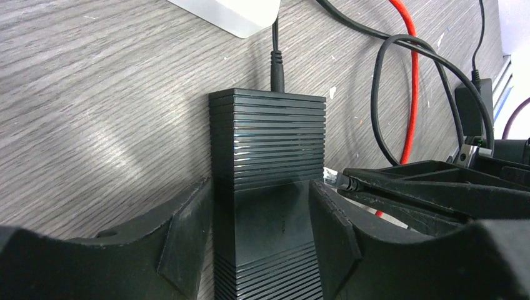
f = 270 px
Input: What distance lies between the black box seen at x=265, y=123 and the tips of the gripper?
Output: Roughly 0.034 m.
